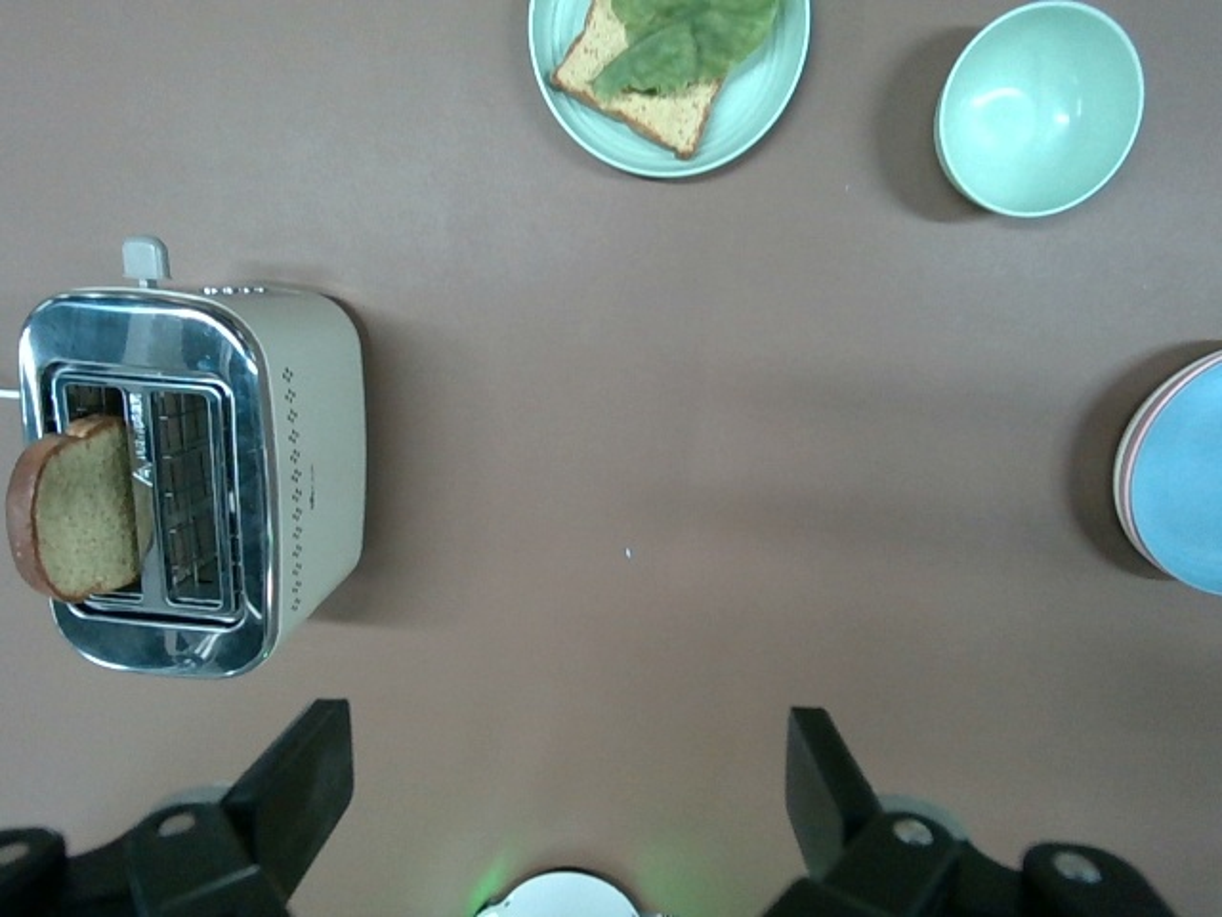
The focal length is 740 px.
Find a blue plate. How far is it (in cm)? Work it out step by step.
Position in the image: (1169, 459)
Edge pixels: (1168, 381), (1168, 574)
Span in pixels = 574 − 381 = 193 px
Real span ≈ 15.1 cm
Distance from the camera = focal length × real span / span in pixels = 740 × 15.1 / 193 = 57.9 cm
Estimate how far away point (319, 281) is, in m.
0.592
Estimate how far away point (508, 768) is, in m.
0.696
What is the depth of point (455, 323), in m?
0.598
